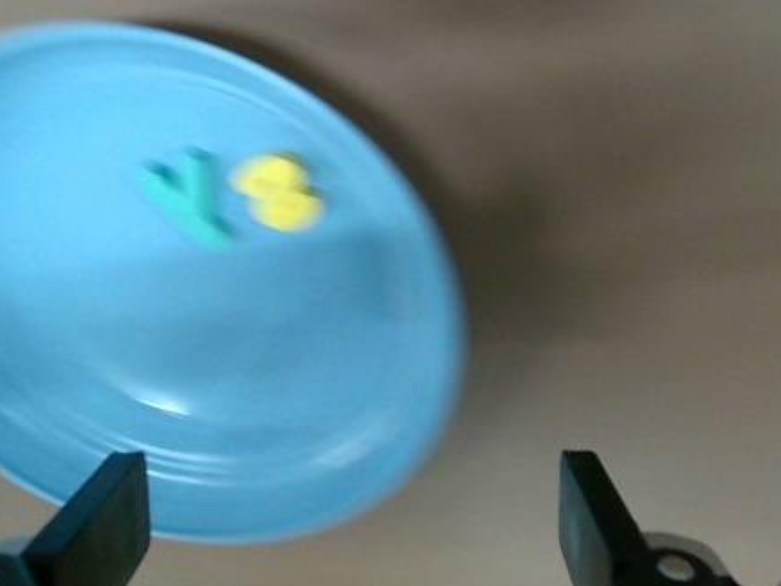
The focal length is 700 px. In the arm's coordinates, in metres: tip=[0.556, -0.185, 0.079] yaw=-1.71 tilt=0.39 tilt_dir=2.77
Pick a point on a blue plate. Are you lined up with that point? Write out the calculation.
Blue plate: at (125, 244)
Going straight down, the gripper lands at: (387, 301)
Offset right in the picture ~ -0.089 m
Offset up in the picture ~ 0.014 m
Picture right, in the arm's axes = (cos(yaw), sin(yaw)) = (cos(-1.71), sin(-1.71)) = (-0.139, -0.990)
Picture up, in the arm's axes = (-sin(yaw), cos(yaw)) = (0.990, -0.139)
Move = offset right * picture right + offset up * picture up = -0.089 * (-0.139, -0.990) + 0.014 * (0.990, -0.139) = (0.026, 0.086) m
Goal = tip + move = (0.556, -0.185) + (0.026, 0.086) = (0.582, -0.099) m
Distance to move = sqrt(0.026**2 + 0.086**2) = 0.090 m
Lined up (within 0.02 m)? 0.090 >= 0.02, so no
